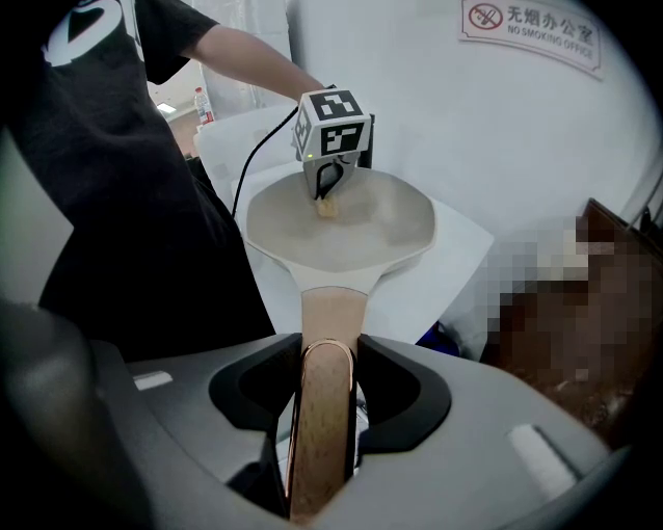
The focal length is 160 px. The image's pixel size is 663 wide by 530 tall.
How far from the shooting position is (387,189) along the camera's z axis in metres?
0.299

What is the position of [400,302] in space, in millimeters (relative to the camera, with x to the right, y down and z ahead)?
(83, 46, 178)

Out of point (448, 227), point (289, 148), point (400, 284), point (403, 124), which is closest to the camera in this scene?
point (400, 284)

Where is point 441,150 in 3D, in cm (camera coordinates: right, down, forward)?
(24.4, -25.4, 25.7)

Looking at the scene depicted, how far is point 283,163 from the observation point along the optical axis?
0.595m

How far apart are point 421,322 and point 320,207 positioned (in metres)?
0.281

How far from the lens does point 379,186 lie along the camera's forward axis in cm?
30.8

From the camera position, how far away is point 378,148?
40.0 cm

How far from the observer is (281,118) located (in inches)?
18.94

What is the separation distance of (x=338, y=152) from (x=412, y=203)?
6.41 inches

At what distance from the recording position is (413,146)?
0.309m

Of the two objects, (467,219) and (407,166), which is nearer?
(467,219)

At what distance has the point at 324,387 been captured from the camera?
0.079m

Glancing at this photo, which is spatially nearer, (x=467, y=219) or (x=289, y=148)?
(x=467, y=219)

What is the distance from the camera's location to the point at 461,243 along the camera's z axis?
22.4 centimetres

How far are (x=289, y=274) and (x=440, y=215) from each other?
303 millimetres

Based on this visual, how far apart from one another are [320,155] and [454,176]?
0.300m
